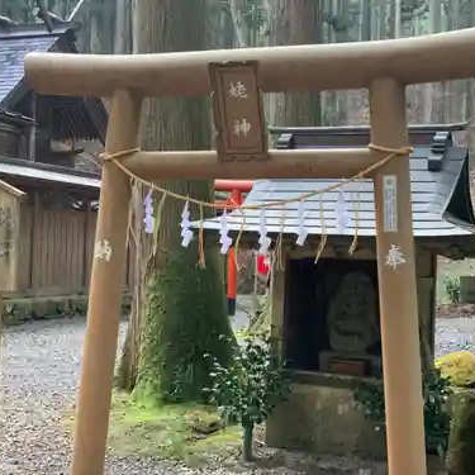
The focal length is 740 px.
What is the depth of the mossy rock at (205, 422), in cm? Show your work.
Endpoints: (186, 416), (223, 426)
True size ≈ 31.0 cm
Size in pixels = √((223 − 186)² + (426 − 416)²) = 38 px
Depth = focal length × true size / size in pixels = 740 × 31.0 / 38 = 603.7 cm
